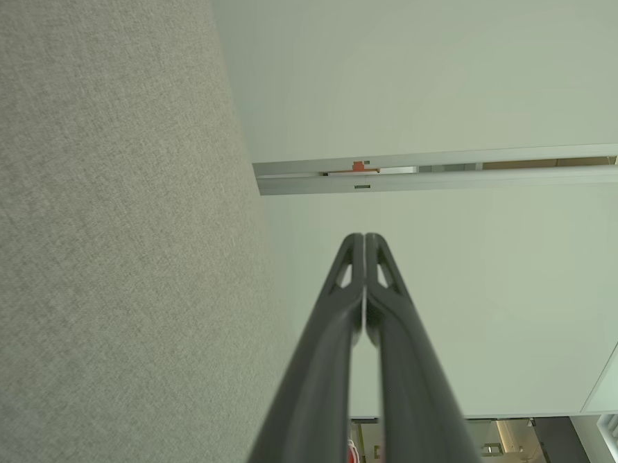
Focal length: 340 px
Camera distance of the point at (460, 299)? Give it in cm. Leave out the unit. Answer: 87.6
What depth would a depth sensor at the camera report for the point at (608, 362)? Give it in cm. Leave out the unit. Answer: 96.3
What's the z-distance of the point at (100, 172) from the camera? Give it in cm. Leave out the unit. Answer: 19.7
